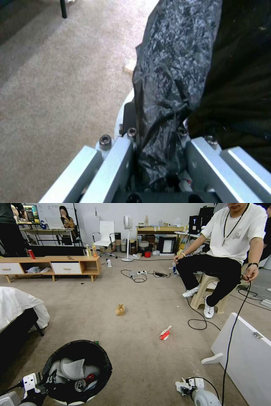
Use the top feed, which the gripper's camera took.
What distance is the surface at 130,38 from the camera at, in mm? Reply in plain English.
The surface at 130,38 appears at a camera distance of 823 millimeters.
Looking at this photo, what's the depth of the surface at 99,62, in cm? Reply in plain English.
The distance between the lens and the surface at 99,62 is 66.7 centimeters.
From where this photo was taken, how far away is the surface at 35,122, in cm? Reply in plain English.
The camera sees the surface at 35,122 at a depth of 46.4 centimeters.
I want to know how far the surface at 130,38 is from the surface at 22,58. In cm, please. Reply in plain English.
In the real scene, the surface at 130,38 and the surface at 22,58 are separated by 53.1 centimeters, point to point.
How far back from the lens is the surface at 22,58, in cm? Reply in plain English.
The z-distance from the camera to the surface at 22,58 is 57.5 centimeters.
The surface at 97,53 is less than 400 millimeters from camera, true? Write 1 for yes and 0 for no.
0
